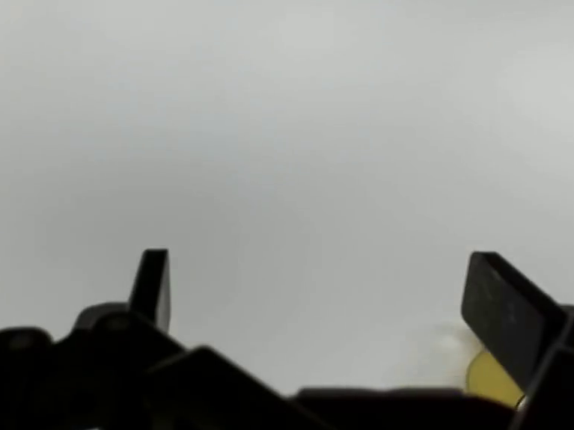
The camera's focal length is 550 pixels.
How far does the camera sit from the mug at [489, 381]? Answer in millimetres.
Close to 629 millimetres.
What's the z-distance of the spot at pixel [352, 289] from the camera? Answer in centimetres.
The depth is 58.2 centimetres.
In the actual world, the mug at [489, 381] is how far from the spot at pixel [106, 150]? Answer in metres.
About 0.471 metres apart.
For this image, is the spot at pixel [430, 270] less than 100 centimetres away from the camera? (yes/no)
yes
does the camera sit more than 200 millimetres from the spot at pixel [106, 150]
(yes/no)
yes
